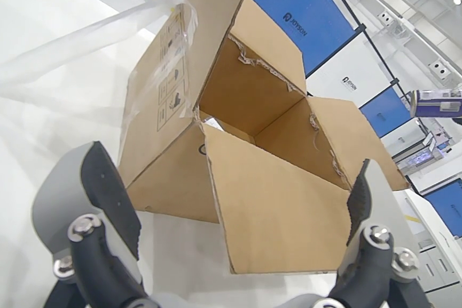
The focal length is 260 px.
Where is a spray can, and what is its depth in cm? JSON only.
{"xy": [437, 101], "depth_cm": 37.1}
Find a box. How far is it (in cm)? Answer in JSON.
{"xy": [224, 137], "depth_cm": 21.9}
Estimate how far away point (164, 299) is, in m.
0.064
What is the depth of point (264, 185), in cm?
21.9
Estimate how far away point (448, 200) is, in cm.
493.5
